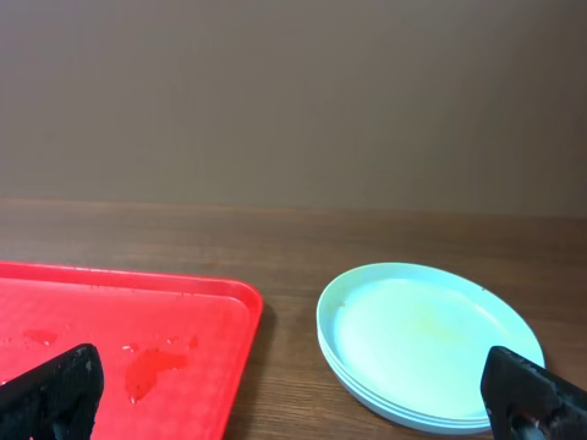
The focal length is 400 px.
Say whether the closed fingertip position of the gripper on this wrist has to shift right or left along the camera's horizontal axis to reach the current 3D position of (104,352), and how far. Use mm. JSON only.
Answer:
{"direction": "left", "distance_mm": 165}

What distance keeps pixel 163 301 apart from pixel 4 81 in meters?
0.461

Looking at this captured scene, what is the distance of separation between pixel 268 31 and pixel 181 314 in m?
0.380

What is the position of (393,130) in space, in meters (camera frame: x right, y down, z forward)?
(0.143, -0.129, 0.570)

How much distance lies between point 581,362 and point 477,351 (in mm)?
88

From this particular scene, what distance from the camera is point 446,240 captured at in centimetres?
53.3

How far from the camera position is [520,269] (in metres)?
0.468

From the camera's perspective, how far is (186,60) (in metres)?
0.554

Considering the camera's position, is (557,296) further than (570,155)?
No

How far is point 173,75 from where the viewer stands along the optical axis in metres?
0.564

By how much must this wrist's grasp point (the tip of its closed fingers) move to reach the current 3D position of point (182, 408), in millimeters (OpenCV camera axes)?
(-81, 105, 197)

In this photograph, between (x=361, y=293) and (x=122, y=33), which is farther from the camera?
(x=122, y=33)

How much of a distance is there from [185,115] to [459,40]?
1.286ft

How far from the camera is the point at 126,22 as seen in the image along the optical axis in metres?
0.538

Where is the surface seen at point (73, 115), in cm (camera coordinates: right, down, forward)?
(-33.8, -16.1, 60.5)

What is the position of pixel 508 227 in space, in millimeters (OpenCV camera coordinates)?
(309, 11, 569)

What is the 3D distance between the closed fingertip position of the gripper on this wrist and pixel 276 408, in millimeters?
225

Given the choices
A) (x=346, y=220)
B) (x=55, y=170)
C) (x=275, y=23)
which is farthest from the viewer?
(x=55, y=170)

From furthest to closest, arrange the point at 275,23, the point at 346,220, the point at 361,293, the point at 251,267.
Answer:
the point at 346,220, the point at 275,23, the point at 251,267, the point at 361,293

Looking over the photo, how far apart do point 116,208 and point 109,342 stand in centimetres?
33.1

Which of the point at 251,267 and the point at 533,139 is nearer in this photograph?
the point at 251,267

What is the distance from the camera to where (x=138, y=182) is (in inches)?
25.41

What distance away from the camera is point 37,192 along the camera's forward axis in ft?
2.210

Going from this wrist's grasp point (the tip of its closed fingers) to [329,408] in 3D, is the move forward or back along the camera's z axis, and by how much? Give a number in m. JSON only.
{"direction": "forward", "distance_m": 0.198}

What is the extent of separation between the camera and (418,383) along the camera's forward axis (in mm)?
311

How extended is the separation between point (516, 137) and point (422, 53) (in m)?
0.183

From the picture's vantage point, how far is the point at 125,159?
2.067 feet
